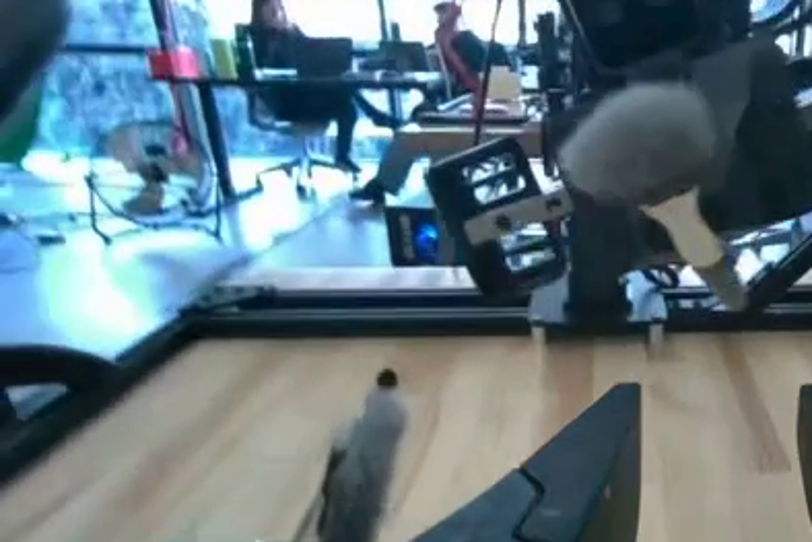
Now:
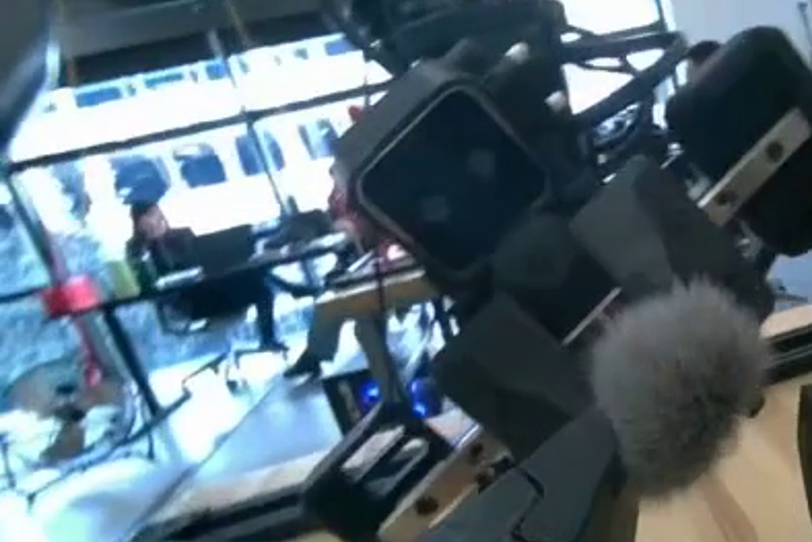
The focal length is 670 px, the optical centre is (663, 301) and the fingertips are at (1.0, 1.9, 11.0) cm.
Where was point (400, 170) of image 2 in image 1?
out of view
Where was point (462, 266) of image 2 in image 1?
[611, 66]
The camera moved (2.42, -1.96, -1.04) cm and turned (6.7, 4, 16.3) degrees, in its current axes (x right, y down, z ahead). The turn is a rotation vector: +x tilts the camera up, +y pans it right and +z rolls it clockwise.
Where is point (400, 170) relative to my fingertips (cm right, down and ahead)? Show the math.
Same point in image 1: out of view, so can't triangulate
Depth ≈ 18.3 cm
Right of the camera = (x - centre x) * depth / focal length = (400 - 663) * 18.3 / 670 = -7.2 cm
Down from the camera = (y - centre y) * depth / focal length = (170 - 301) * 18.3 / 670 = -3.6 cm
From the fingertips = (right, down, depth) - fingertips = (-7.2, -3.6, 18.3) - (1.0, 1.9, 11.0) = (-8.2, -5.5, 7.3) cm
Would the fingertips close on that exact spot? no
